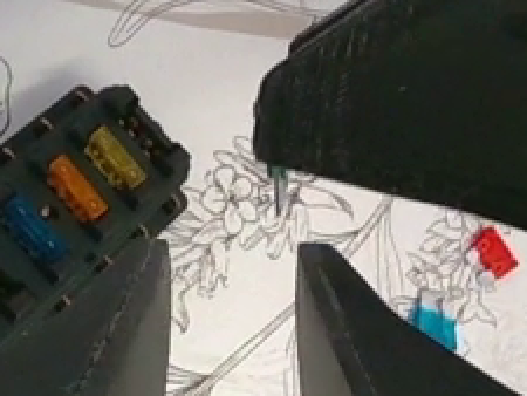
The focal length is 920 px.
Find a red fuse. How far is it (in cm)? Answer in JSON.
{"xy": [497, 256], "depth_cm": 35.5}
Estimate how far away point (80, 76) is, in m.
0.302
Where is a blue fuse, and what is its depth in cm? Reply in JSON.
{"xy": [43, 244], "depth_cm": 24.0}
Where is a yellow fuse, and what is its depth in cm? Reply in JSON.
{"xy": [111, 158], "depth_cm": 25.7}
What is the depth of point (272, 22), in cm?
34.7
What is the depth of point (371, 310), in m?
0.110
